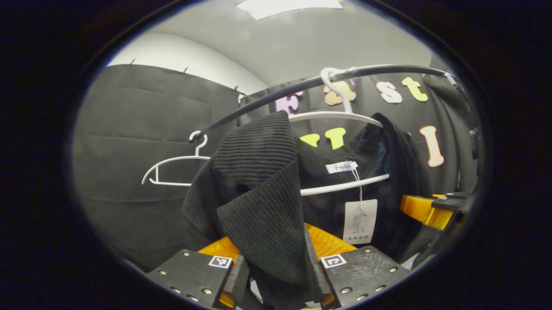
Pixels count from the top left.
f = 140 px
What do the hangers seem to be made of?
They seem to be made of white plastic.
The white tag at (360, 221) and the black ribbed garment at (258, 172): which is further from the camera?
The white tag
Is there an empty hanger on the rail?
Yes, on the left.
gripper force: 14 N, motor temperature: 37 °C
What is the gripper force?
The gripper force is 14 N.
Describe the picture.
A fisheye view shows gripper jaws in front of a dark ribbed garment, with white hangers on a rail and colourful letters on a dark curtain behind.
